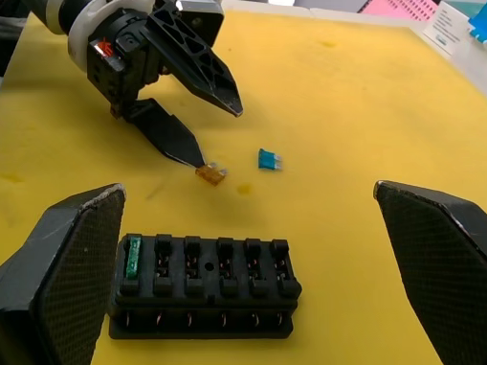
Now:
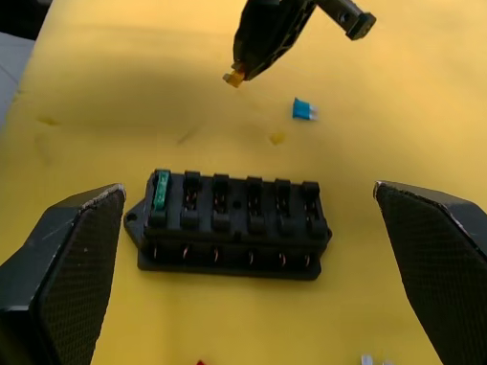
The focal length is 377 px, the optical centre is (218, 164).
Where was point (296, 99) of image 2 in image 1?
[261, 149]
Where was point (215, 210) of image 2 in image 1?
[188, 274]
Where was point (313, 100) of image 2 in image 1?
[277, 149]
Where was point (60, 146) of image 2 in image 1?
[25, 205]
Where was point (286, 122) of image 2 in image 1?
[253, 173]
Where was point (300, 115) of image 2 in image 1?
[266, 165]
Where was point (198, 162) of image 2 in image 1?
[168, 220]
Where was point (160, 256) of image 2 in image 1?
[133, 324]
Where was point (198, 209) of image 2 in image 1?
[171, 274]
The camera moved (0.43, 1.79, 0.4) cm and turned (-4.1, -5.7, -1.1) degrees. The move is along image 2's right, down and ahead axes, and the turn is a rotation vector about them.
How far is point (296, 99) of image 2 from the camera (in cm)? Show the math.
In image 1: (261, 149)
Lens distortion: small
Corrected for the turn = (261, 149) rotated by (4.1, 5.7, 1.1) degrees = (300, 123)
Disparity in y = 123 − 99 = 24 px
Pixels from centre = 123 − 164 = -41 px
Depth = (focal length × move down − pixels from centre × move ahead) ÷ disparity = (377 × 1.79 − (-41) × 0.4) ÷ 24 = (674.83 − (-16.4)) ÷ 24 = 691.23 ÷ 24 = 28.8 cm
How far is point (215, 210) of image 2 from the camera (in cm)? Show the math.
In image 1: (188, 274)
Lens distortion: small
Corrected for the turn = (188, 274) rotated by (4.1, 5.7, 1.1) degrees = (224, 245)
Disparity in y = 245 − 210 = 35 px
Pixels from centre = 245 − 164 = 81 px
Depth = (focal length × move down − pixels from centre × move ahead) ÷ disparity = (377 × 1.79 − 81 × 0.4) ÷ 35 = (674.83 − 32.4) ÷ 35 = 642.43 ÷ 35 = 18.4 cm
